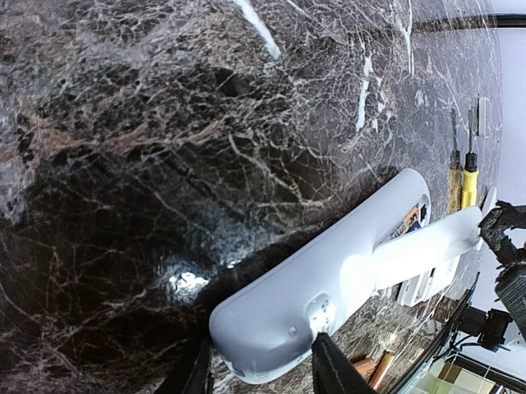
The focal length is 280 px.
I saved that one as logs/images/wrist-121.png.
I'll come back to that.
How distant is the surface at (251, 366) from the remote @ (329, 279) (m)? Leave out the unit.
0.042
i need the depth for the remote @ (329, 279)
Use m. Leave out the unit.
0.099
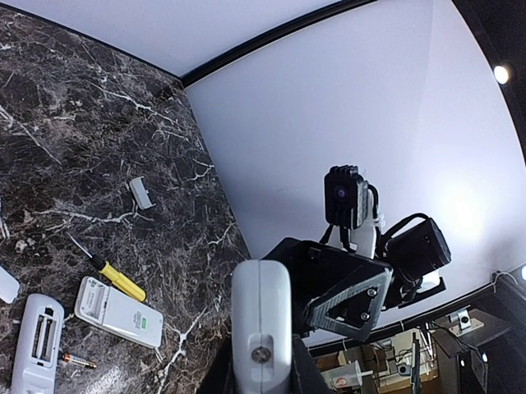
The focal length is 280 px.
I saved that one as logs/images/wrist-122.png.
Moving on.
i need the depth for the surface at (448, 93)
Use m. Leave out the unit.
0.664
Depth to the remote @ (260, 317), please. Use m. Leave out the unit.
0.071
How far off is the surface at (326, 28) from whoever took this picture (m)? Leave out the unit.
0.749
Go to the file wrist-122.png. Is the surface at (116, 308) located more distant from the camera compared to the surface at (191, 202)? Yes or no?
No.
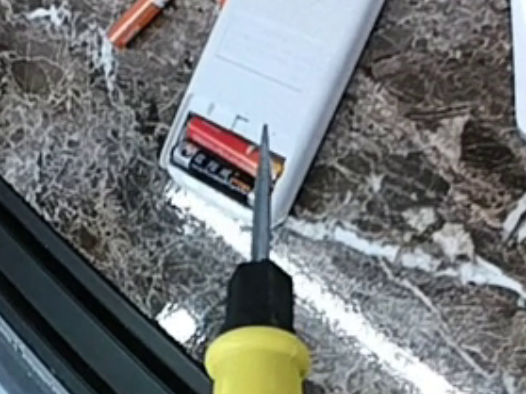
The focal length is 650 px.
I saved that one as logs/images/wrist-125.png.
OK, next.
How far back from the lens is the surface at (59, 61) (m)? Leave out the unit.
0.292
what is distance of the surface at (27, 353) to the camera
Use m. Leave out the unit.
0.293
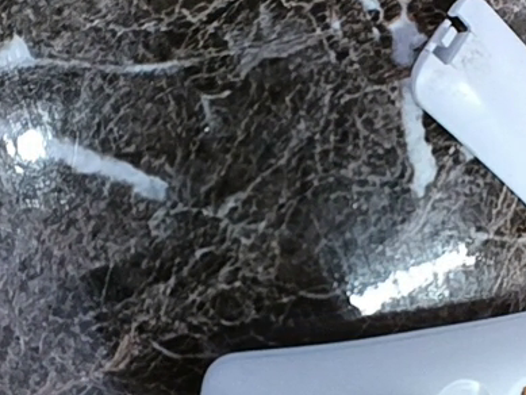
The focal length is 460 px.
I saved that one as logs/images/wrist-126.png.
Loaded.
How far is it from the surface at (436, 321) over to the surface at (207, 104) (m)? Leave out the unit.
0.074
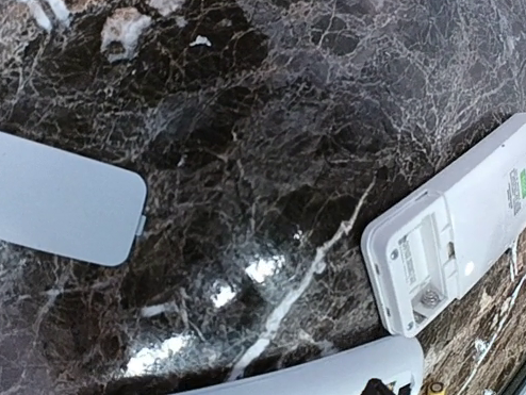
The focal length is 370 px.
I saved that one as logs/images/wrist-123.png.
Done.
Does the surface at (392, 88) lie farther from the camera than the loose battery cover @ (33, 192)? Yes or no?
Yes.
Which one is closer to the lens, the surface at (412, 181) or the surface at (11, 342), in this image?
surface at (11, 342)
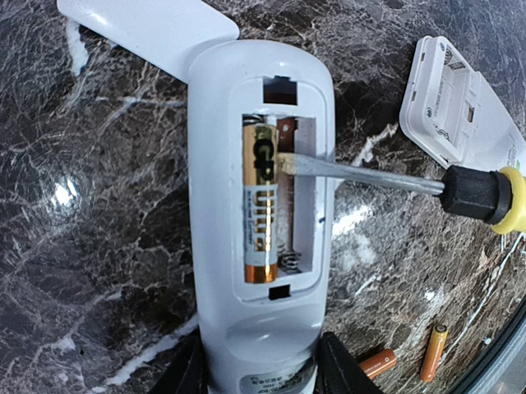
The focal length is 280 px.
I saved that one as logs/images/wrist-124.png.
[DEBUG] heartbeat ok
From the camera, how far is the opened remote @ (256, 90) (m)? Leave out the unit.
0.068
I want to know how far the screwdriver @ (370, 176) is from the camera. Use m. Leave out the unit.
0.071
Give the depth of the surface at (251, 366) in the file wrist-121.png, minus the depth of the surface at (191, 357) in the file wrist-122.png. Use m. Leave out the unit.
-0.328
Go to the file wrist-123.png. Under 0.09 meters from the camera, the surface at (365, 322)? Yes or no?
No.
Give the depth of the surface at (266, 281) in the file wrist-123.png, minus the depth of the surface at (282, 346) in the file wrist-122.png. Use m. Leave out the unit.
0.051
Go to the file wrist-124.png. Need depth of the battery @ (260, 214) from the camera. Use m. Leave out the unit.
0.072
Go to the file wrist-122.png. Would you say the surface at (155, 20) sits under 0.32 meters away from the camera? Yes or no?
No.
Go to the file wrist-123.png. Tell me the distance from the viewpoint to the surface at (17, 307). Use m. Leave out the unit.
0.086
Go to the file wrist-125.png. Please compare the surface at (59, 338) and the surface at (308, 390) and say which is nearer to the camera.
surface at (308, 390)
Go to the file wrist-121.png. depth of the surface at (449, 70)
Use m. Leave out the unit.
0.194
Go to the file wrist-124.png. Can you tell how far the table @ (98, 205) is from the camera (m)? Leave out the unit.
0.079
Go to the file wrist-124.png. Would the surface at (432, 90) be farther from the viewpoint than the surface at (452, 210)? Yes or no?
Yes.
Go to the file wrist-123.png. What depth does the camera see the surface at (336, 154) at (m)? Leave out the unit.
0.123
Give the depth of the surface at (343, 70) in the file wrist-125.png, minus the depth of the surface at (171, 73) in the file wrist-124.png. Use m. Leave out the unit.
0.133
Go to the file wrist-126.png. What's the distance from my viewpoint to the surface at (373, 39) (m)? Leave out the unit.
0.088
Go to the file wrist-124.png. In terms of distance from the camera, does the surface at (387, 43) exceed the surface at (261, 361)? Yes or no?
Yes.
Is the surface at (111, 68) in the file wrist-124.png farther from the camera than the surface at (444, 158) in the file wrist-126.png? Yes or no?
No.
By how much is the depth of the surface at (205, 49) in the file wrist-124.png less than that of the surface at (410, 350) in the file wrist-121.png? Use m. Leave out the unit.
0.203
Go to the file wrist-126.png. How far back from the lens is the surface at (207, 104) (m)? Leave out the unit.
0.087
